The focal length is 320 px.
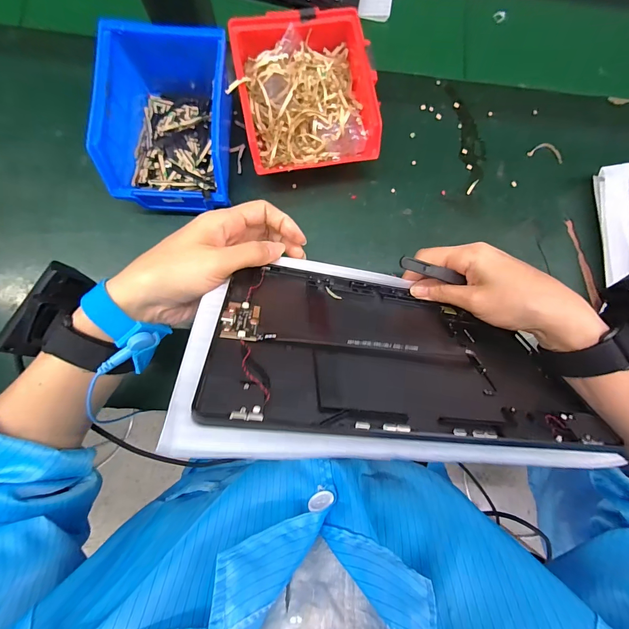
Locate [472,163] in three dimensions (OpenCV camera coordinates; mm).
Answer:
(179, -170, 361)

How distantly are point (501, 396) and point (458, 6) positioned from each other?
0.486 metres

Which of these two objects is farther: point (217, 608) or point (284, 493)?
point (284, 493)

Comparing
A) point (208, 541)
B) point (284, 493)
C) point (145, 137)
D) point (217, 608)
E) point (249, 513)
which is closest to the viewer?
point (217, 608)

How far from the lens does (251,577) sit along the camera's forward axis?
0.557 ft

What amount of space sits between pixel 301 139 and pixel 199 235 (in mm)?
186

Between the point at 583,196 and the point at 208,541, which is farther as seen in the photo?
the point at 583,196

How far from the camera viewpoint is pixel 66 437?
22.7 cm

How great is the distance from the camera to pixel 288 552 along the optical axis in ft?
0.604

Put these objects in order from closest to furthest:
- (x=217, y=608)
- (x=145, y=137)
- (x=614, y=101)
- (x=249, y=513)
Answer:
(x=217, y=608) < (x=249, y=513) < (x=145, y=137) < (x=614, y=101)

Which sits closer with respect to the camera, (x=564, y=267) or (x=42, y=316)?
(x=42, y=316)

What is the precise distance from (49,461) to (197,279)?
0.513 feet

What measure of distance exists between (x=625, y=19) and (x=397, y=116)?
1.272ft

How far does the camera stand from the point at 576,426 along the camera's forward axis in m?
0.185

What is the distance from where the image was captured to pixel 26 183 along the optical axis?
34.5 centimetres

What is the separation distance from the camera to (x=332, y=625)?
0.176 m

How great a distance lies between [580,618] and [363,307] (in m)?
0.210

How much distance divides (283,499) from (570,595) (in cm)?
17.9

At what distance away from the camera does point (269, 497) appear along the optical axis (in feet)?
0.784

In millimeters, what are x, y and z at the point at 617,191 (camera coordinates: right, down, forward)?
(322, -130, 331)

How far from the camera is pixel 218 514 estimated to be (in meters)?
0.211

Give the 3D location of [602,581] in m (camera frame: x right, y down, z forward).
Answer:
(0.183, 0.169, 0.194)

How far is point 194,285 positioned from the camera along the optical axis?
8.82 inches
